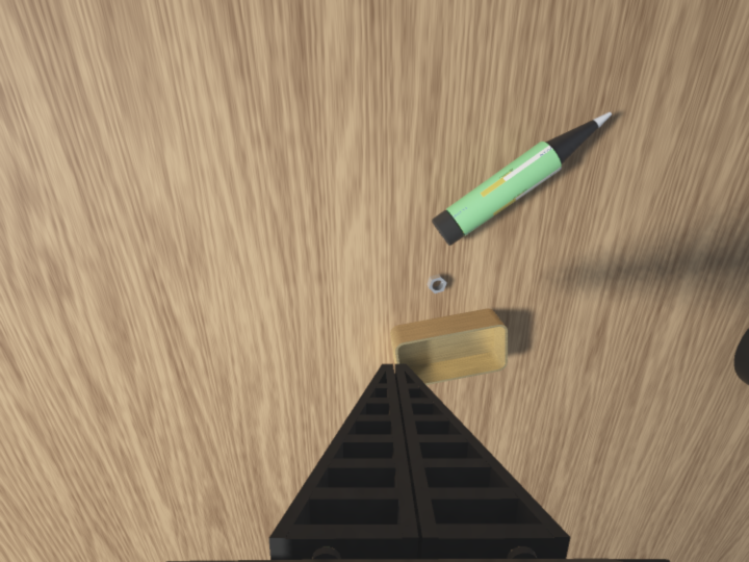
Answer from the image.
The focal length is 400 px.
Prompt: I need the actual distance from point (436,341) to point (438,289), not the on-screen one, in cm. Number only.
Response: 4

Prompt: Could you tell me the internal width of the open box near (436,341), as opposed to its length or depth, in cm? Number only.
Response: 3

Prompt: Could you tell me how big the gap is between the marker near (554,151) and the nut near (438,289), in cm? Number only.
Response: 2

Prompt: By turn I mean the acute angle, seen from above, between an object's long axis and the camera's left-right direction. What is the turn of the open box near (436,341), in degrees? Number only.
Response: 8

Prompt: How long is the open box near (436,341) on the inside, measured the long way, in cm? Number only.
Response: 7

